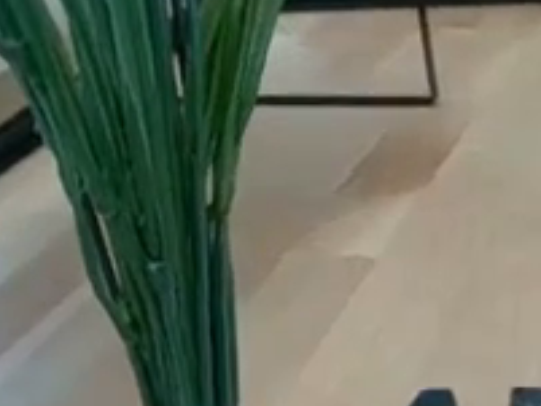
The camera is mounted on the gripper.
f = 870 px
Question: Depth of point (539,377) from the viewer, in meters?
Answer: 0.309 m

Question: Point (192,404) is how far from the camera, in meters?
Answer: 0.163 m

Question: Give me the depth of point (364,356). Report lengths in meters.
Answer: 0.344 m

